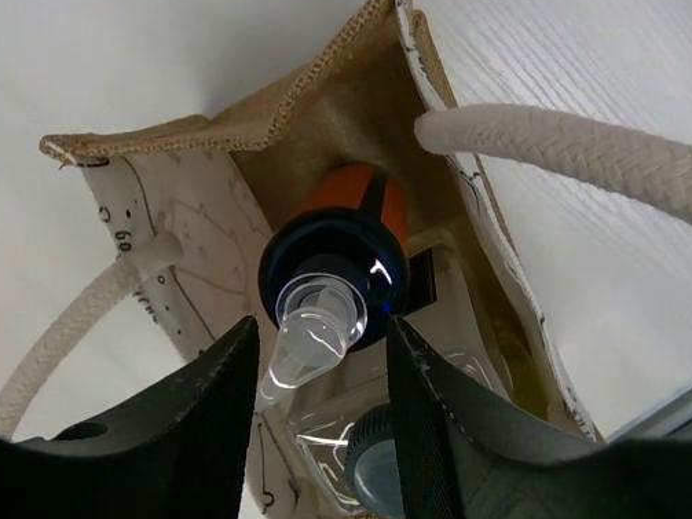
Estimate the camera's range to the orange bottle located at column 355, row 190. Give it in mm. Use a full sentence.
The distance between the lens and the orange bottle located at column 355, row 190 is 226 mm.

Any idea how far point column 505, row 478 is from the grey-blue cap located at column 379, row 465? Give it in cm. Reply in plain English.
Straight-line distance, point column 505, row 478 to the grey-blue cap located at column 379, row 465: 12.2 cm.

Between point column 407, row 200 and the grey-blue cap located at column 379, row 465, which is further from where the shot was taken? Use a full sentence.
Measured from the camera, the farther of the grey-blue cap located at column 379, row 465 and point column 407, row 200 is point column 407, row 200.

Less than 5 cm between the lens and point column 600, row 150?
no

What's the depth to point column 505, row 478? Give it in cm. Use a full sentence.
In this image, the depth of point column 505, row 478 is roughly 4.8 cm.

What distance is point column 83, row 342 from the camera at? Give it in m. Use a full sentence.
Seen from the camera, point column 83, row 342 lies at a depth of 0.371 m.

